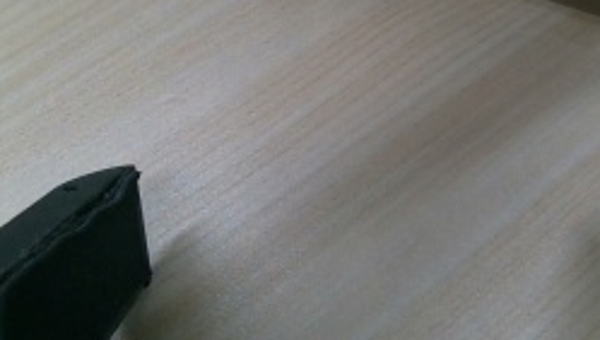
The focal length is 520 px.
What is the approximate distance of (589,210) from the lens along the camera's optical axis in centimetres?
9.8

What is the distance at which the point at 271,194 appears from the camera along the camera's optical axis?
105 millimetres

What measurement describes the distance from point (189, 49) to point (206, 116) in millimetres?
19

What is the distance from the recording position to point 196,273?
10.0 centimetres

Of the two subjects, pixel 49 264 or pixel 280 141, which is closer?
pixel 49 264

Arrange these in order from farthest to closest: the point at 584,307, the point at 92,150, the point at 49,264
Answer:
the point at 92,150, the point at 584,307, the point at 49,264

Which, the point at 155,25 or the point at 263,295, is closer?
the point at 263,295

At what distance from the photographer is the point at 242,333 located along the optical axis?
95 mm

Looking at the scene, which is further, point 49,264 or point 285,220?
point 285,220

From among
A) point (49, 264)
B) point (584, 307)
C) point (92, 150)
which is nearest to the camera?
point (49, 264)

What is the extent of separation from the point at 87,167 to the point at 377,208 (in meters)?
0.060

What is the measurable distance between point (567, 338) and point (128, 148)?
9.3 cm

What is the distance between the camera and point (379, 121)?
11.0 cm

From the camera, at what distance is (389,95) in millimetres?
113

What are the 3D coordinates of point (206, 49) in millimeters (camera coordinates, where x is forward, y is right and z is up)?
(122, -21, 28)

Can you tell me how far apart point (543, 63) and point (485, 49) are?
13 mm

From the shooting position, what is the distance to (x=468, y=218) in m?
0.100

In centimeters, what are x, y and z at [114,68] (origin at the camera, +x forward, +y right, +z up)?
(12.2, -4.2, 2.3)

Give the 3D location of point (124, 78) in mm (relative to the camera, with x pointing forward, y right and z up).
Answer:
(121, -39, 21)

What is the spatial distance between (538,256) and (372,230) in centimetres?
3.2

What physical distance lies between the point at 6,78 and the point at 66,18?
0.020m

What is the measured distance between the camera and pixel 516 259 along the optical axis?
0.313 feet

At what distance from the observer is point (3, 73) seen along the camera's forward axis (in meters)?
0.124
